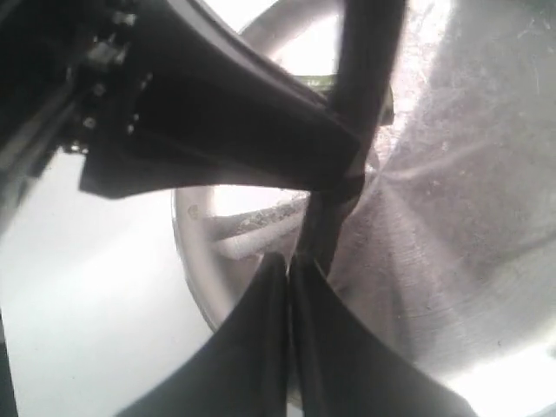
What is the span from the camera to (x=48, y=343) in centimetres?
30.4

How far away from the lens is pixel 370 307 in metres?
0.222

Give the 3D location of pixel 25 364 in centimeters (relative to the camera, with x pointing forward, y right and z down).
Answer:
(30.7, -17.9, 12.4)

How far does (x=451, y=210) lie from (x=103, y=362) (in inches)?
9.27

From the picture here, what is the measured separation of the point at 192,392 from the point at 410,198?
0.612 ft

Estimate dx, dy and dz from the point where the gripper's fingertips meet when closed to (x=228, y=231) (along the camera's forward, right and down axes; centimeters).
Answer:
(14.3, -3.2, -0.8)

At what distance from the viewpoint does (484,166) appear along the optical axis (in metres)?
0.219

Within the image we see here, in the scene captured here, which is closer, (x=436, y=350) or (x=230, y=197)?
(x=436, y=350)

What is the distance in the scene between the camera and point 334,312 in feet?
0.282

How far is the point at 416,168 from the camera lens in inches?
9.07

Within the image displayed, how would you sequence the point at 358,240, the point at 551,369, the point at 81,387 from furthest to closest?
1. the point at 81,387
2. the point at 358,240
3. the point at 551,369

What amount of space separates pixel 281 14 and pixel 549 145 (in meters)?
0.179

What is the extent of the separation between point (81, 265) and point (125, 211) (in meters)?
0.051

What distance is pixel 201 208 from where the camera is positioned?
0.272 meters

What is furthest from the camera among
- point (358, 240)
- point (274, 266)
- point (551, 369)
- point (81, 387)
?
point (81, 387)

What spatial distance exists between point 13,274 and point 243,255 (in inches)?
7.94

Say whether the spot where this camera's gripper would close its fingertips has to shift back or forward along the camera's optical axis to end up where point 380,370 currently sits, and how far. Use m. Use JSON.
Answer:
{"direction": "back", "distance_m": 0.054}

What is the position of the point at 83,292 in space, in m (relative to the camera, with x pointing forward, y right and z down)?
(0.304, -0.136, 0.072)

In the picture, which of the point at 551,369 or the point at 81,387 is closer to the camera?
the point at 551,369

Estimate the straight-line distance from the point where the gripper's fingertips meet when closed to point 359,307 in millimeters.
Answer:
114

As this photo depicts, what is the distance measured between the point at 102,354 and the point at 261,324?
24.6cm

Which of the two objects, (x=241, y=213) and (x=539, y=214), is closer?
(x=539, y=214)

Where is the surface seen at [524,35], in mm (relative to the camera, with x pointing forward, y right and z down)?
(230, 131, -82)

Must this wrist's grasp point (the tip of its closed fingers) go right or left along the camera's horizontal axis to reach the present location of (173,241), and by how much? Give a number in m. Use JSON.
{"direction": "left", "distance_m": 0.071}

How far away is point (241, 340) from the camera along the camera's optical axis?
0.078m

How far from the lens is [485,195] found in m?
0.215

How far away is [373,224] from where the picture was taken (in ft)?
0.760
